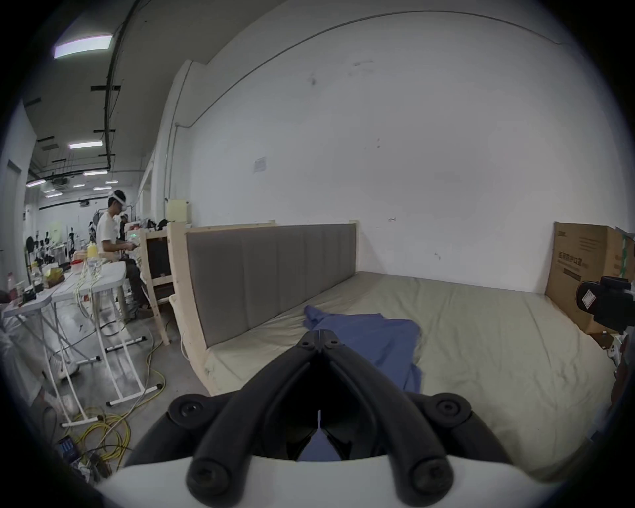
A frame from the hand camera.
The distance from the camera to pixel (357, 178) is 1.3 m.
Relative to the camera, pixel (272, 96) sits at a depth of 1.6 m.
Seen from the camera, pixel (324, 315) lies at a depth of 0.7 m.
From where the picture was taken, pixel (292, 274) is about 0.8 m away.
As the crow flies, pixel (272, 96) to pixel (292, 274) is 2.1 m.
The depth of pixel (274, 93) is 1.6 m.
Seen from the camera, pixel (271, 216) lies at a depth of 1.9 m.
